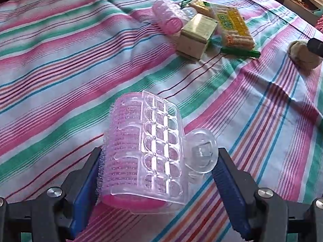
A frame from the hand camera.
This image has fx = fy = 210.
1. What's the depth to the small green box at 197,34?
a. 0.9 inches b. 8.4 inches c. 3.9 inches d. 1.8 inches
b. 8.4 inches
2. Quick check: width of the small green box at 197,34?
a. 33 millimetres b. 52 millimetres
a. 33 millimetres
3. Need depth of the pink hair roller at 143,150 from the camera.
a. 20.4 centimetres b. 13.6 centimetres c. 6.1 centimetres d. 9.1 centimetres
d. 9.1 centimetres
